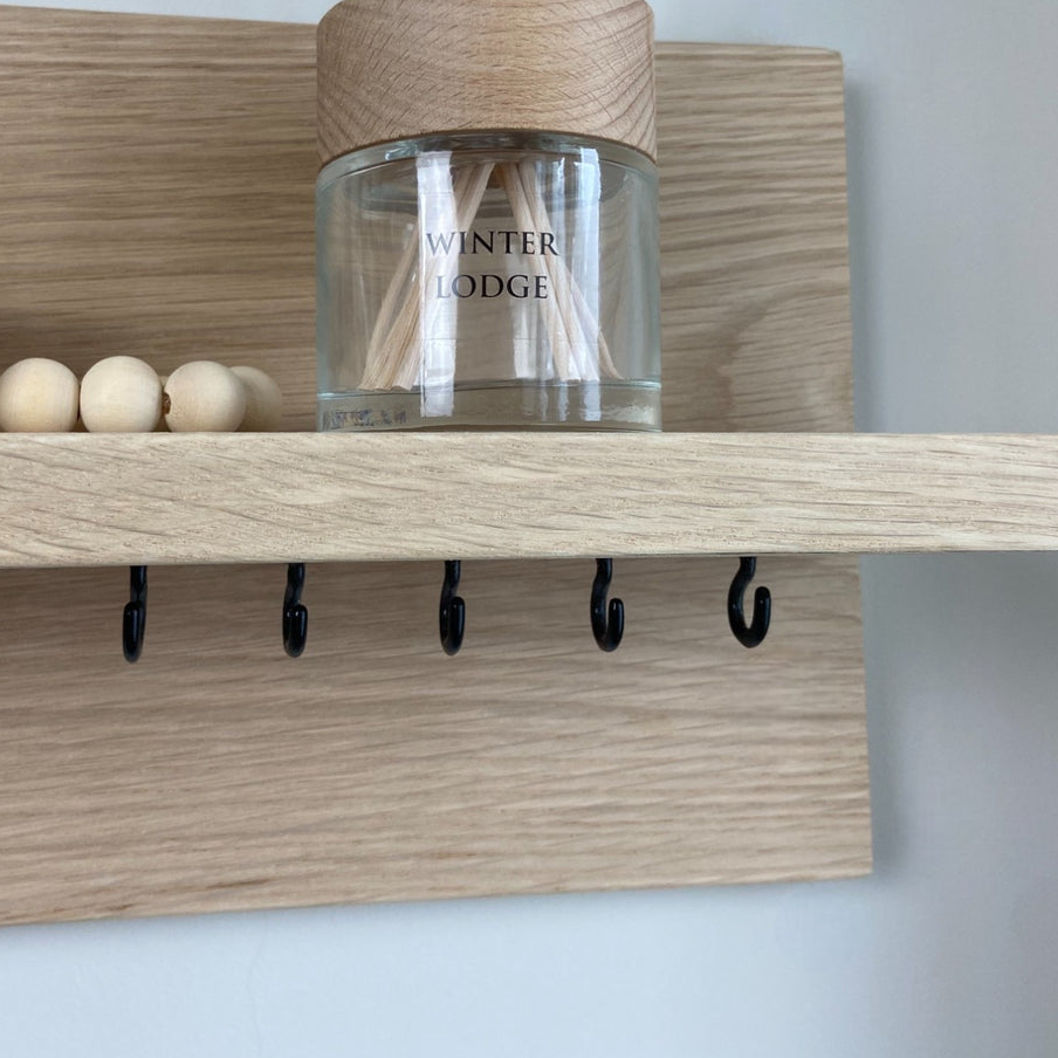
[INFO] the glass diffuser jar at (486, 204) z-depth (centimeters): 38.5
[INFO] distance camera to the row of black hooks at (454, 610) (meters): 0.399
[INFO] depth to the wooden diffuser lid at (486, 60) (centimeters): 37.8
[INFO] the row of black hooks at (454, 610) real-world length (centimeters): 15.1
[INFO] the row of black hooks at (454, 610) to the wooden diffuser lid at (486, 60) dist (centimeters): 12.6
